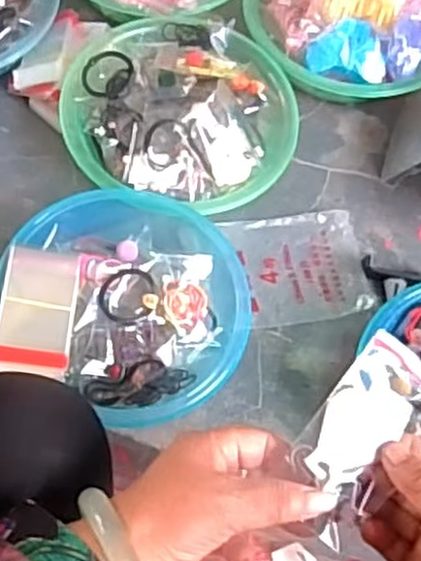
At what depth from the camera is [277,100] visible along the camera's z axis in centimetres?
77.9

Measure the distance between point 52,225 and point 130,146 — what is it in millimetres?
118

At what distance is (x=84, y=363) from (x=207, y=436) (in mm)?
274

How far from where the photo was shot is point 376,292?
76.6cm

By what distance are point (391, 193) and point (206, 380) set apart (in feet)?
1.09

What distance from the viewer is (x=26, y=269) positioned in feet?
2.11

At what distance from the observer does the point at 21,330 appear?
24.23 inches

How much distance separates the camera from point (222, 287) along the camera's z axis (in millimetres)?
689

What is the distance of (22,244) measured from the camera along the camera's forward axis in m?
0.66

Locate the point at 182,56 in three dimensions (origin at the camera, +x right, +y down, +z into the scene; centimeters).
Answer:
(-3.0, -23.5, 78.5)

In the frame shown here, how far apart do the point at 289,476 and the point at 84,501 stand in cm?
11.3

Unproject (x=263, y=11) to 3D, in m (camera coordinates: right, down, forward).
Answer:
(0.057, -0.300, 0.841)

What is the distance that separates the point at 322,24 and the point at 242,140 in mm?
169

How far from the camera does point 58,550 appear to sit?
346 millimetres

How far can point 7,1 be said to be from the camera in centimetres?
76.7

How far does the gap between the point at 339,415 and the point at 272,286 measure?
36.2 cm

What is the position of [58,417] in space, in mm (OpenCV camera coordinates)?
(-90, 81, 430)

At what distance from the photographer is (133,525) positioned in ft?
1.17
